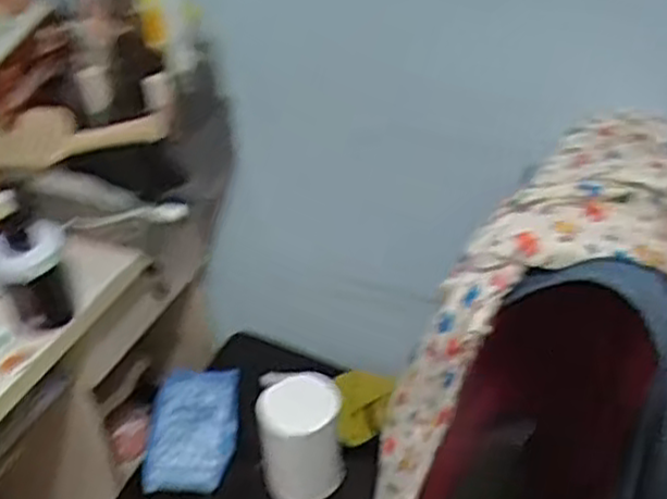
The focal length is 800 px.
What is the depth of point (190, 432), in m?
1.081
